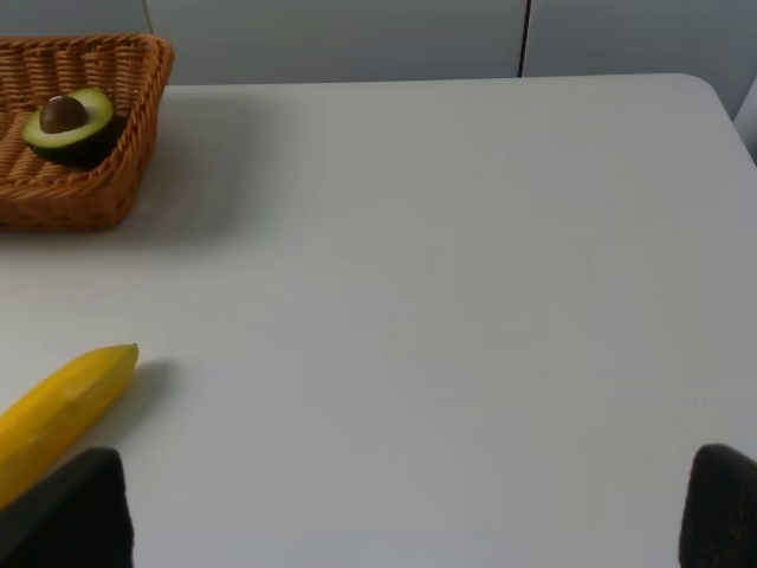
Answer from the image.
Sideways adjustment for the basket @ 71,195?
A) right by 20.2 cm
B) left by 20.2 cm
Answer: B
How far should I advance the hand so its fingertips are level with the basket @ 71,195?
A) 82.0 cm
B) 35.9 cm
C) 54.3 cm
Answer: B
